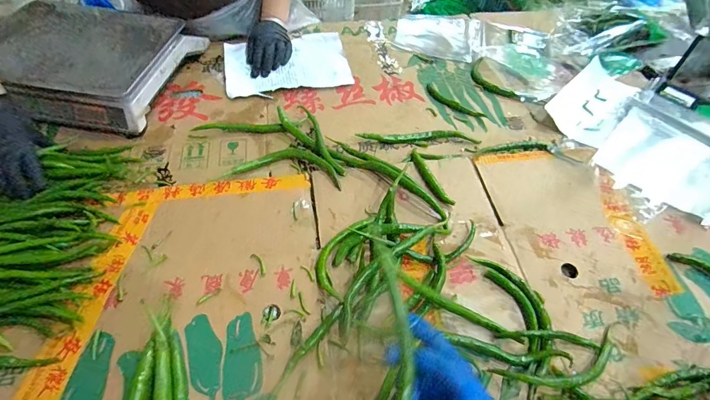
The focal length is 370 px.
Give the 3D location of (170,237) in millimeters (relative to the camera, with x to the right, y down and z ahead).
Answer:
(-281, 57, 558)

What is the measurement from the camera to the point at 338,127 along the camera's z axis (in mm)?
726

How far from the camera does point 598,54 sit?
0.85 meters

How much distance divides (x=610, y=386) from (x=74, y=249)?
726mm

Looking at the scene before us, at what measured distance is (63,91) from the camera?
0.59 metres

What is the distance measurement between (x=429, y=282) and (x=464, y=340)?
3.45 inches

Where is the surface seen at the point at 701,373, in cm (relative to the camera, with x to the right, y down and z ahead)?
(43.2, 21.7, 45.8)

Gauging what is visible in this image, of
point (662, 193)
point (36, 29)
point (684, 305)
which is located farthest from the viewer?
point (36, 29)

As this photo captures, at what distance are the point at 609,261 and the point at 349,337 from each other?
1.348ft

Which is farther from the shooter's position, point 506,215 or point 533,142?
point 533,142

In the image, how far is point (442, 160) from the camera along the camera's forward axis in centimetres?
66.1

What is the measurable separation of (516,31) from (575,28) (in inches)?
5.67

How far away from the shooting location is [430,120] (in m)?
0.74

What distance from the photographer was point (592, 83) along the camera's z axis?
81.6 centimetres

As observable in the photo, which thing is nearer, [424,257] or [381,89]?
[424,257]

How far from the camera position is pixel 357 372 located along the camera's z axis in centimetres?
45.6

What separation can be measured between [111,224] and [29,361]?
0.20 meters

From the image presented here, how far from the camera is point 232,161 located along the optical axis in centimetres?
66.4

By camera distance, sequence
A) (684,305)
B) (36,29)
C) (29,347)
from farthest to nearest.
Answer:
(36,29), (684,305), (29,347)

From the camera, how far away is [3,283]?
0.47 meters

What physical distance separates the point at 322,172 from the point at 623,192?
0.52 m

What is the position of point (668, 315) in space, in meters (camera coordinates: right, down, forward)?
(0.441, 0.162, 0.516)

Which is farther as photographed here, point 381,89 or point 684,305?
point 381,89
